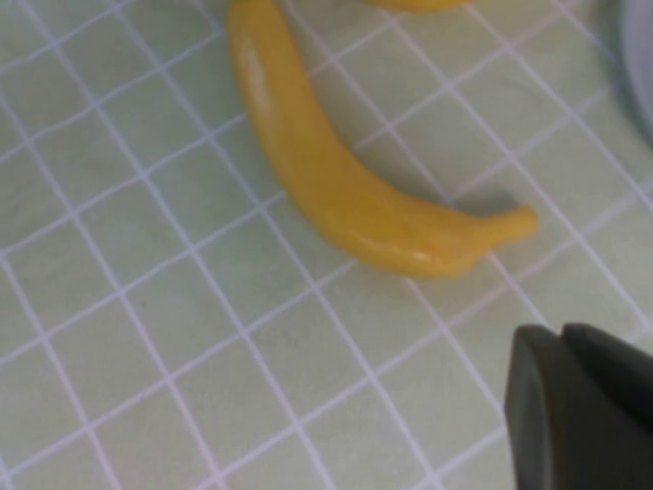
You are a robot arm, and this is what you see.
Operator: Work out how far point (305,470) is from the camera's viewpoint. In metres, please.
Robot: Roughly 0.284m.
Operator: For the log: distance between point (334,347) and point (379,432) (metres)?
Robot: My estimate is 0.044m.
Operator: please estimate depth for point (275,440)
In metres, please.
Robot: It's roughly 0.289m from the lens.
